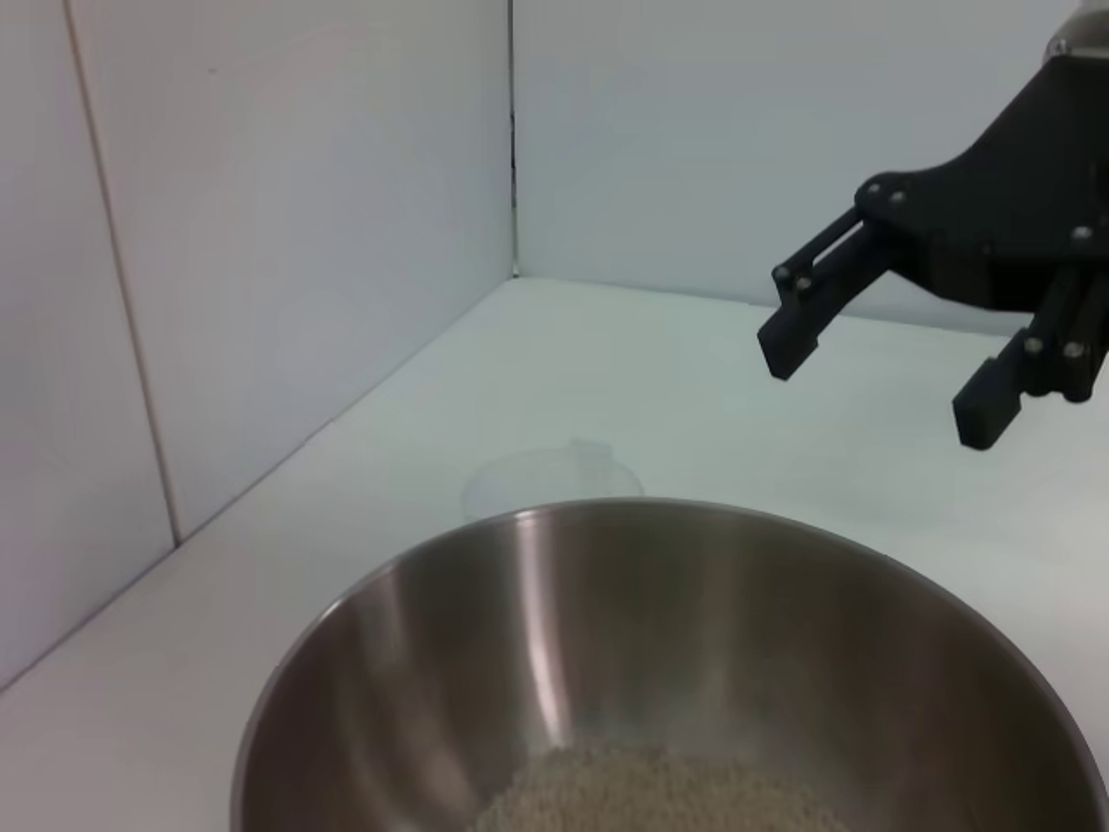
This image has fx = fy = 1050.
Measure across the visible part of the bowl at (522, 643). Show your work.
Actual size ≈ 21.8 cm
Edge pixels: (279, 665), (1033, 665)
Size in the image = 1033 − 279 = 754 px
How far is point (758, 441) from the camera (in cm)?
59.7
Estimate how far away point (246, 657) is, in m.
0.444
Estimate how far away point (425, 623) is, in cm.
36.3
